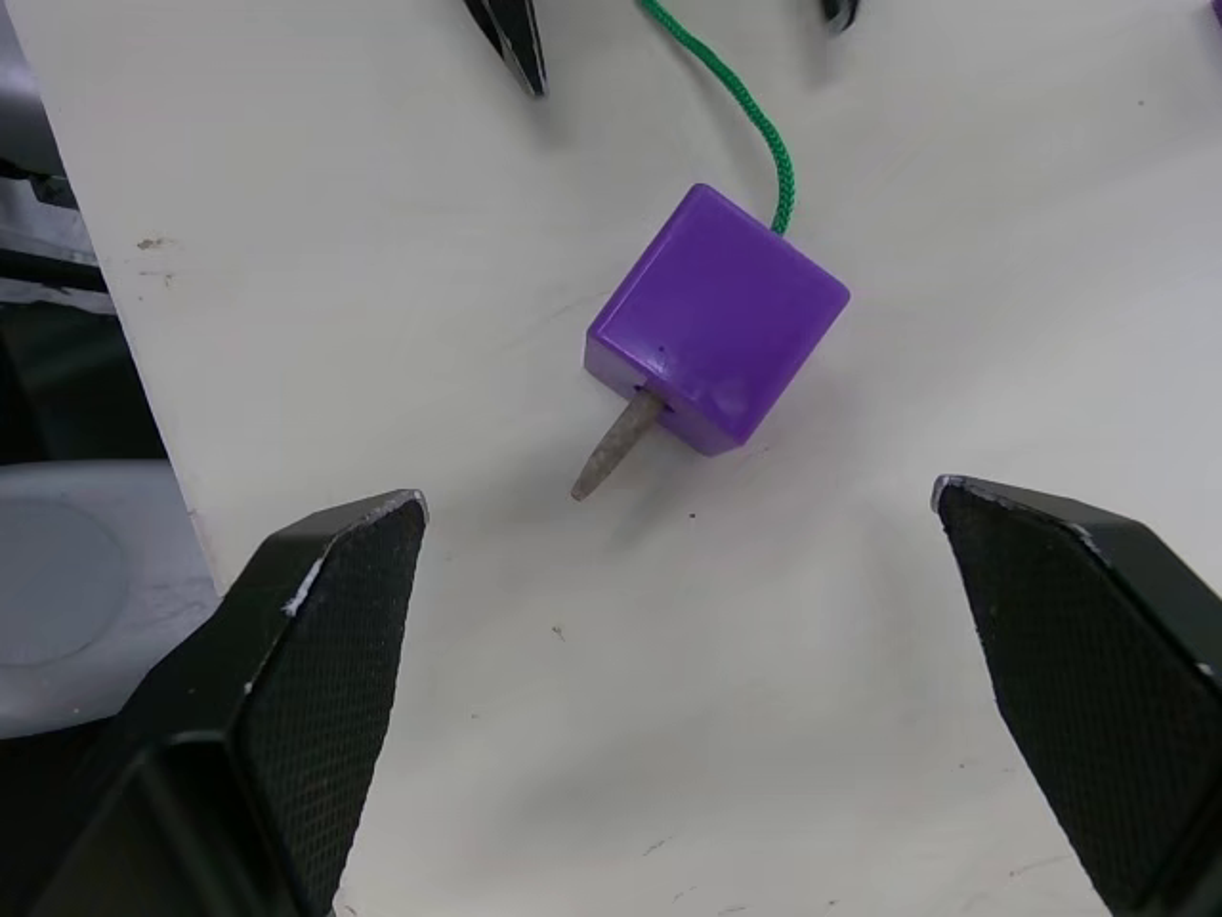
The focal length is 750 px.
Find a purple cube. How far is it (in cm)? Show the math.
Location: (718, 319)
Opposite edges: (659, 396), (776, 235)
Size in the image = sqrt((776 - 659)^2 + (396 - 235)^2) = 199 px
Actual size: about 3.0 cm
Depth = focal length * actual size / size in the image = 750 * 3.0 / 199 = 11.3 cm
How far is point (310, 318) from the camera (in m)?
0.134
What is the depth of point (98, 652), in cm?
24.7
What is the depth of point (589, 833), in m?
0.126
